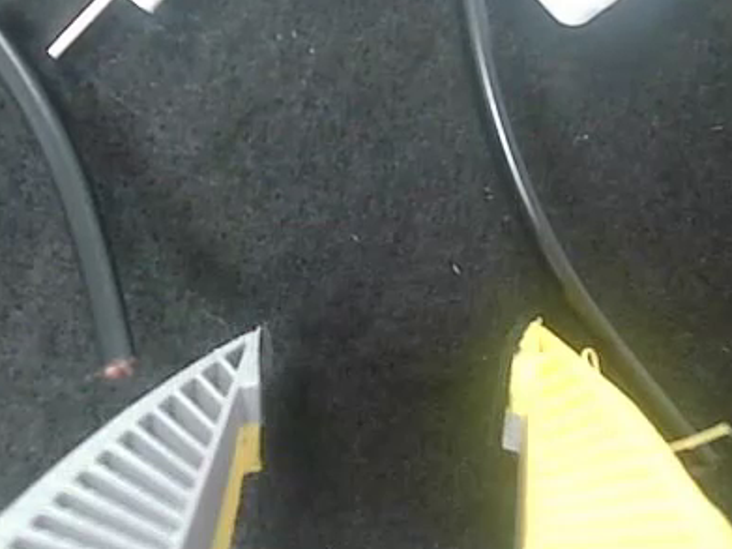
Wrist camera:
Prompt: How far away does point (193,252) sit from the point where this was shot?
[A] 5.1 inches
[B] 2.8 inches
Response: [A]

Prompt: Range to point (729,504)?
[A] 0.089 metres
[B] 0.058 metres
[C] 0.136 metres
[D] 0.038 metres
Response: [C]

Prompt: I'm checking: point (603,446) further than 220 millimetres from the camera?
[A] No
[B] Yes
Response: [A]

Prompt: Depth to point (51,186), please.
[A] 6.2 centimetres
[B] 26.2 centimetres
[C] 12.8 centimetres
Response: [C]

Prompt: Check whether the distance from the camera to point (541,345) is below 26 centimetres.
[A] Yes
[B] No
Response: [A]

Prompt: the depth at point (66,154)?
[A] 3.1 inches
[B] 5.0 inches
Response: [B]

